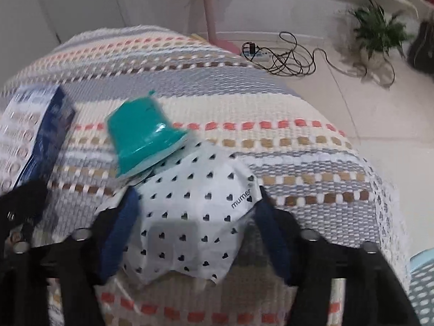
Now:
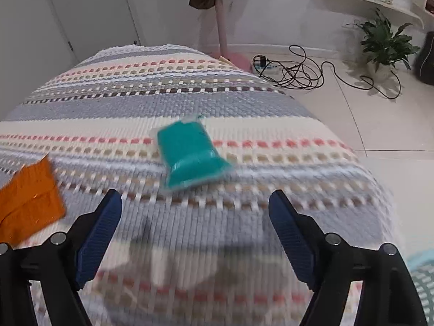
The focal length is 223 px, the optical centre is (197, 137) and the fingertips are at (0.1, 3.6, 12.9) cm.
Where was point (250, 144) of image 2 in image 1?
[215, 126]
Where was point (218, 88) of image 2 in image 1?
[183, 65]
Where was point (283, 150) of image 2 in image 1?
[255, 132]
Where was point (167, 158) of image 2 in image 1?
[114, 143]
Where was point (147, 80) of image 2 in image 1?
[110, 62]
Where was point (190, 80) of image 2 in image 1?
[154, 58]
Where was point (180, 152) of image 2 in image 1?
[126, 134]
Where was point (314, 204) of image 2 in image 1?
[292, 198]
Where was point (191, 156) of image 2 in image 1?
[137, 139]
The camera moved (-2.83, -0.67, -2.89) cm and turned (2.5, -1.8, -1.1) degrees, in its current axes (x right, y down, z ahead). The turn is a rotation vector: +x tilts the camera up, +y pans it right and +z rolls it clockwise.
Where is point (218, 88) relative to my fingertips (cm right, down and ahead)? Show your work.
In image 1: (183, 65)
Lens distortion: small
With the camera's turn undone = (183, 65) rotated by (-2.5, 1.8, 1.1) degrees = (191, 76)
Parallax in x = 191 − 218 = -27 px
Pixels from centre = 191 − 197 = -6 px
Depth = (focal length × move right − pixels from centre × move ahead) ÷ parallax = (223 × (-2.83) − (-6) × (-2.89)) ÷ (-27) = (-631.09 − 17.34) ÷ (-27) = -648.43 ÷ (-27) = 24.0 cm
Right of the camera = (x − centre x) × depth ÷ focal length = (218 − 197) × 24.0 ÷ 223 = 2.3 cm
Down from the camera = (y − centre y) × depth ÷ focal length = (88 − 137) × 24.0 ÷ 223 = -5.3 cm
Offset = (right, down, depth) − fingertips = (2.3, -5.3, 24.0) − (0.1, 3.6, 12.9) = (2.2, -8.9, 11.1) cm
If I closed now, would that point be between the fingertips? no
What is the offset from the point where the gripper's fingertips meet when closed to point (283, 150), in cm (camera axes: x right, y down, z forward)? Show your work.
In image 1: (255, 132)
Lens distortion: too large to triangulate
Depth ≈ 18.0 cm
Right of the camera ≈ 7.3 cm
Down from the camera ≈ 1.1 cm
Offset = (right, down, depth) − fingertips = (7.3, 1.1, 18.0) − (0.1, 3.6, 12.9) = (7.2, -2.5, 5.1) cm
If I closed now, would that point be between the fingertips? no
